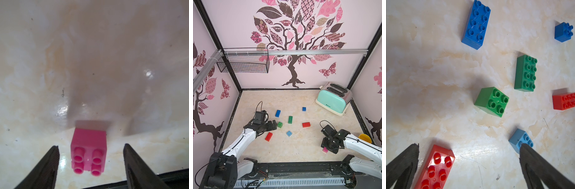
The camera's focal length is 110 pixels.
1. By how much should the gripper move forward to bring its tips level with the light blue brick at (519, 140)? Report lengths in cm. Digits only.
7.0
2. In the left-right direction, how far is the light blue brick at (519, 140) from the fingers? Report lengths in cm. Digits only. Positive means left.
-9.3
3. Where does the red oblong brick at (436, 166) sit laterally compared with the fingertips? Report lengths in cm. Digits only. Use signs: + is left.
4.1
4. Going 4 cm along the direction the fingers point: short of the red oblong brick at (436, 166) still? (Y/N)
N
